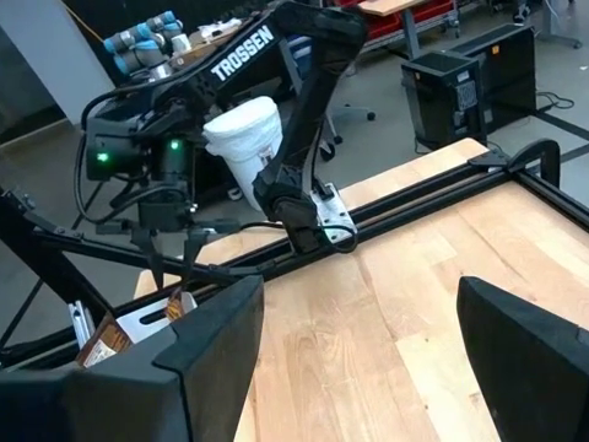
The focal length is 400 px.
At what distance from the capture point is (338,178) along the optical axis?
242.8cm

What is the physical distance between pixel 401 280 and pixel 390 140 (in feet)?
7.06

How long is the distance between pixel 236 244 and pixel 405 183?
13.62 inches

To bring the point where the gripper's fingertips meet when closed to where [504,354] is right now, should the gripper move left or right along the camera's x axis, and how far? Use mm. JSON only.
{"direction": "right", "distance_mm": 26}

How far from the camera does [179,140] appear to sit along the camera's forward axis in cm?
53.6

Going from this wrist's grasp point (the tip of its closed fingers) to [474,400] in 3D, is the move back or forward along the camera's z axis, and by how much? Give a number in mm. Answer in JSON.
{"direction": "forward", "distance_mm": 291}

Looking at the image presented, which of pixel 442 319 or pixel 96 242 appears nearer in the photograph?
pixel 442 319

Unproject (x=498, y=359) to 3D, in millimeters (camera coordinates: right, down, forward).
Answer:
(44, 30, 82)

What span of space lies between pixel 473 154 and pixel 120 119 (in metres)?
0.60

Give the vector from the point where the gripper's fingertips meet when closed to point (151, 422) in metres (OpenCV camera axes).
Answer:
(-0.037, 0.007, -0.057)

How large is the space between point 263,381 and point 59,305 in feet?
8.19

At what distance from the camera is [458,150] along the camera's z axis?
2.497ft

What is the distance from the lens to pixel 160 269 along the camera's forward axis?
0.56m

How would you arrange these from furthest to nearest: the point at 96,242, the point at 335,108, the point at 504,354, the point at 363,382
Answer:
the point at 335,108 → the point at 96,242 → the point at 363,382 → the point at 504,354

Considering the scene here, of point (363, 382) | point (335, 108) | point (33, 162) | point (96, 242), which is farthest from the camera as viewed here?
point (33, 162)

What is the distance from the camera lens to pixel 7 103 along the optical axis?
15.017 feet

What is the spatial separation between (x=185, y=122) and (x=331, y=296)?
317 mm

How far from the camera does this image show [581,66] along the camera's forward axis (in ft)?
8.10

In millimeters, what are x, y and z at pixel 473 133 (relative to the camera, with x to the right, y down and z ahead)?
(982, -482, 2117)

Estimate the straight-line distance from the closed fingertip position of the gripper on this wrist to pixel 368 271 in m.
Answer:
0.51

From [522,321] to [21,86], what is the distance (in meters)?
5.58

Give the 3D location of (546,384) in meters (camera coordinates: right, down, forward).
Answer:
(0.045, 0.029, 0.068)

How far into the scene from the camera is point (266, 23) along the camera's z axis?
51.1cm

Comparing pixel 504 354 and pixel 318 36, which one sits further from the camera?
pixel 318 36

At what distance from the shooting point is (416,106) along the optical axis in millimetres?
2297

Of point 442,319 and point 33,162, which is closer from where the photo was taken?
point 442,319

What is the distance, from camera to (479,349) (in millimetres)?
91
